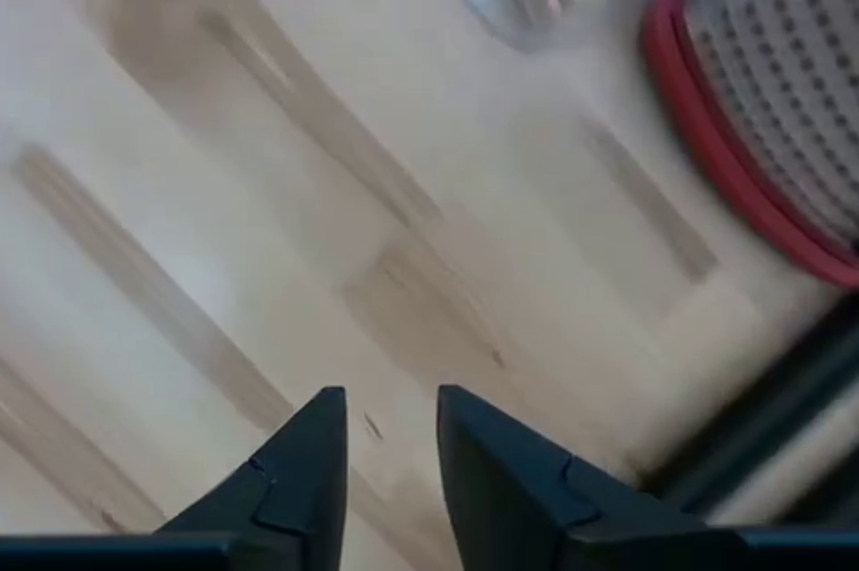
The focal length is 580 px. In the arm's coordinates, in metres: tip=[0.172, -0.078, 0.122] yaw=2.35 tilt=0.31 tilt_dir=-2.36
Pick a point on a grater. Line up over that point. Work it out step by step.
Grater: pixel (784, 74)
Going straight down, the gripper lands at: (372, 345)
Error right in the picture ≈ 0.132 m
Error up in the picture ≈ 0.095 m
Picture right, in the arm's axes = (cos(yaw), sin(yaw)) = (cos(2.35), sin(2.35)) = (-0.703, 0.711)
Picture up, in the arm's axes = (-sin(yaw), cos(yaw)) = (-0.711, -0.703)
Move = error right × picture right + error up × picture up = 0.132 × (-0.703, 0.711) + 0.095 × (-0.711, -0.703) = (-0.160, 0.027) m
Goal = tip + move = (0.172, -0.078) + (-0.160, 0.027) = (0.012, -0.051) m
Distance to move = √((-0.160)² + 0.027²) = 0.162 m
Lined up already (within 0.02 m)? 0.162 ≥ 0.02, so no
